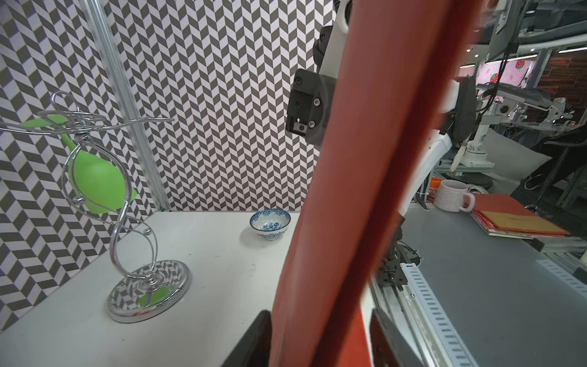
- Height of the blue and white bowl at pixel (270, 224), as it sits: 5.3 cm
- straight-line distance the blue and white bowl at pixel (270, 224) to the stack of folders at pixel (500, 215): 73.7 cm
